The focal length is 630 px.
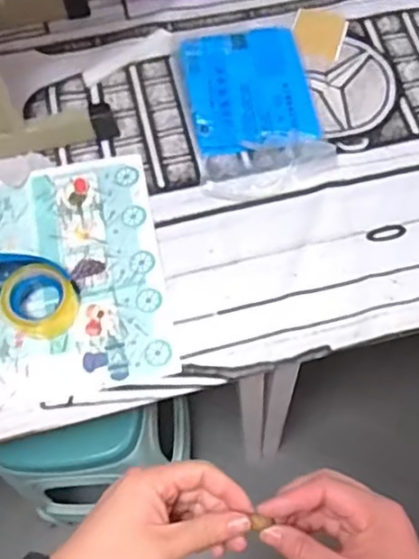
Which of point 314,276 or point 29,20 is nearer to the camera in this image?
point 314,276

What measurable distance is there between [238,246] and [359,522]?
641 millimetres

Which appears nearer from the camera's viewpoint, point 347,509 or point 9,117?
point 347,509

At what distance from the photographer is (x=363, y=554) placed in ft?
1.298

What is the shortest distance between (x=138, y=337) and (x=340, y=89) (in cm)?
59.4

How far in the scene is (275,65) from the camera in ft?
3.870

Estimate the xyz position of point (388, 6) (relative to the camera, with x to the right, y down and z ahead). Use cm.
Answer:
(35.8, -54.1, 124.5)

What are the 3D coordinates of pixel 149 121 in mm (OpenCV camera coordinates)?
(-107, -286, 1170)

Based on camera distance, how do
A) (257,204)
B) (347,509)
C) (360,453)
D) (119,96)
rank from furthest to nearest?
(360,453)
(119,96)
(257,204)
(347,509)

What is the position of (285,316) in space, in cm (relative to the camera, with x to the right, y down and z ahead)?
(11.5, 5.7, 93.9)

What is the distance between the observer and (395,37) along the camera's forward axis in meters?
1.212

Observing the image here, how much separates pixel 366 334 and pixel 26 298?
1.732 ft

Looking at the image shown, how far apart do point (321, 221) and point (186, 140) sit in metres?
0.288

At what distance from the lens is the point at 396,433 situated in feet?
5.229

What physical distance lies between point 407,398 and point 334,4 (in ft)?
3.132

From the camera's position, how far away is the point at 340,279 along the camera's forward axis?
3.226 feet

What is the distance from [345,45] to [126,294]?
0.647 metres

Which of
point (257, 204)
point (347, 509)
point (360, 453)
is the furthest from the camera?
point (360, 453)

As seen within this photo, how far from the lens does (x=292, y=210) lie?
3.373ft

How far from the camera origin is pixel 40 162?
1137 millimetres

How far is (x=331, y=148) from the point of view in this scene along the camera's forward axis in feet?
3.459

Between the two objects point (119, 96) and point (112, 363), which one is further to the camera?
point (119, 96)

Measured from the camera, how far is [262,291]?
96.4 centimetres
